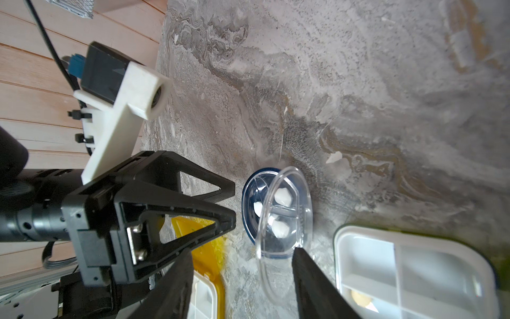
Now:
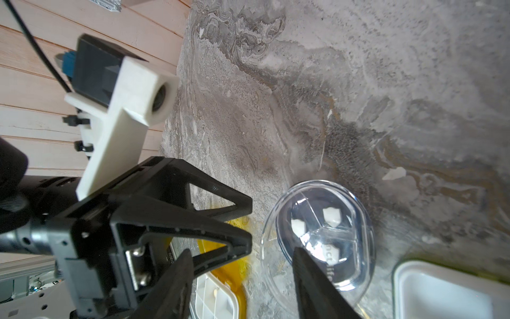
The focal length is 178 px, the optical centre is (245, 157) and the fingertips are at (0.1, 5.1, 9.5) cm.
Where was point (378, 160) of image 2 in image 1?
[322, 147]
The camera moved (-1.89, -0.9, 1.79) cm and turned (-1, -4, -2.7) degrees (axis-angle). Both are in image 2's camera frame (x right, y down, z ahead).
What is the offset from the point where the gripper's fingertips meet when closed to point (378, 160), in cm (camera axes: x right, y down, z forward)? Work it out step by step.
Same point in image 1: (322, 147)
Lens distortion: small
Without the rotation = (322, 147) rotated by (1, 4, 2.7) degrees = (338, 148)
Disparity in x = 338 - 378 = -40 px
Pixels from centre = 338 - 245 = 93 px
Depth = (focal length * move right - pixels from centre * move ahead) / disparity = (178 * (-1.89) - 93 * 1.79) / (-40) = (-336.42 - 166.47) / (-40) = -502.89 / (-40) = 12.6 cm
Right of the camera = (x - centre x) * depth / focal length = (378 - 245) * 12.6 / 178 = 9.4 cm
Down from the camera = (y - centre y) * depth / focal length = (160 - 157) * 12.6 / 178 = 0.2 cm
From the fingertips = (right, down, depth) - fingertips = (9.4, 0.2, 12.6) - (0.1, 5.1, 9.5) = (9.3, -4.9, 3.1) cm
Between the fingers? no
